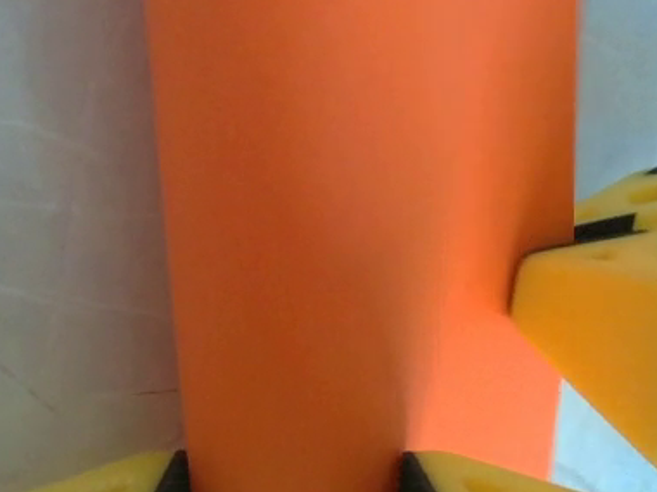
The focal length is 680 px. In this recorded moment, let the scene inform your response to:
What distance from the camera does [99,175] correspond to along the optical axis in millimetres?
80

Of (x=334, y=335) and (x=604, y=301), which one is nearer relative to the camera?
(x=334, y=335)

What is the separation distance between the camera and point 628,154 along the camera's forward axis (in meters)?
0.182

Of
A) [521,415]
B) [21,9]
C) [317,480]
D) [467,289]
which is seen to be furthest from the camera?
[521,415]

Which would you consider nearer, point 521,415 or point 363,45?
point 363,45

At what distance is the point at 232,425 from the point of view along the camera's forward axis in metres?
0.086

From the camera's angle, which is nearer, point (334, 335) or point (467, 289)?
point (334, 335)

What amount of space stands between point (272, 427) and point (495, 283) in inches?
2.06

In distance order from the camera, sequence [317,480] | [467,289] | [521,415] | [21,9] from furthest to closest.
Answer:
[521,415] > [467,289] > [317,480] > [21,9]

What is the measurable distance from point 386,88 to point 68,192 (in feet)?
0.133

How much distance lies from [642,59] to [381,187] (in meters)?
0.117

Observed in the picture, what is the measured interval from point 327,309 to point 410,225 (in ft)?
0.062

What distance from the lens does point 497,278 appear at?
0.120m

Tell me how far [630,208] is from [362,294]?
2.73 inches

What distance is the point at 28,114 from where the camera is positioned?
7.2 cm

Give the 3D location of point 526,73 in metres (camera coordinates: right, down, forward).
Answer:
(0.033, -0.029, 0.114)

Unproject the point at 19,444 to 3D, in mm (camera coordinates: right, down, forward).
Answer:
(-38, 25, 82)

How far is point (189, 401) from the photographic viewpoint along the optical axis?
90 millimetres

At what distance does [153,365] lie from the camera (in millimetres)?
93

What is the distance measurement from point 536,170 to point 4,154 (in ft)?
0.287

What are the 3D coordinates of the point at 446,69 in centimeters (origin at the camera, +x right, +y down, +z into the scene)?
(1.6, -2.5, 9.5)

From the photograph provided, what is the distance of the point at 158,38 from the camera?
77 mm

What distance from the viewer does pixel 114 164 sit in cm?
8.1
